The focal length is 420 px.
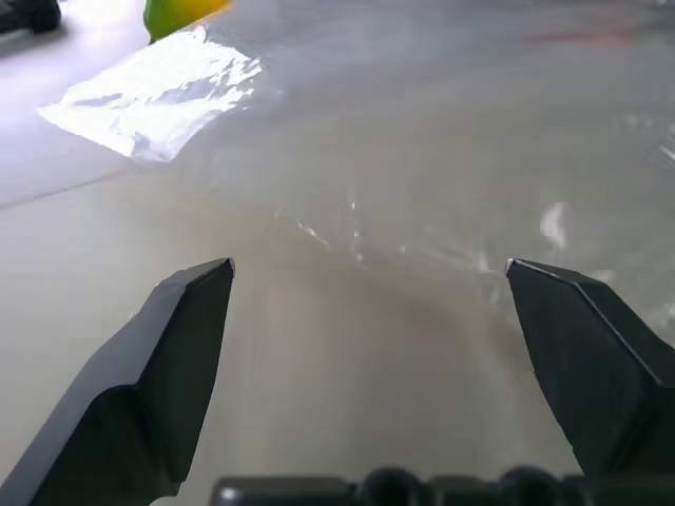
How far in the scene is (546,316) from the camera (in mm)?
82

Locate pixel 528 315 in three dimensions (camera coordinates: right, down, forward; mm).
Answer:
(42, 13, 90)

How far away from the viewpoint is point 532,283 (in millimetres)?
90

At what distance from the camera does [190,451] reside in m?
0.072

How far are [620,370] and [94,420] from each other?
77 millimetres

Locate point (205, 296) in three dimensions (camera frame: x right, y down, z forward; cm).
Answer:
(-2.6, 0.8, 8.1)

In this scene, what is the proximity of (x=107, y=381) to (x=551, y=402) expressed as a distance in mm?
82

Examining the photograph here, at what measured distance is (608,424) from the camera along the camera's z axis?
0.065 metres

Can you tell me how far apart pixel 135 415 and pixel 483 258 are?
0.087 m

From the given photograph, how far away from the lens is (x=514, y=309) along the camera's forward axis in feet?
0.322

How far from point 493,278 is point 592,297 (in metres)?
0.033

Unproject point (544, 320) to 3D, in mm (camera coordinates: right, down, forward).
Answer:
(41, 13, 82)

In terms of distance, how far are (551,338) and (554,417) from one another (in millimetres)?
18

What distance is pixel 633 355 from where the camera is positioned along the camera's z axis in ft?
0.202

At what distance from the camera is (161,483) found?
0.066 metres

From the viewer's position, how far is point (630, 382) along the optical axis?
6.1cm

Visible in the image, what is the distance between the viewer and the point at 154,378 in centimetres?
6.1
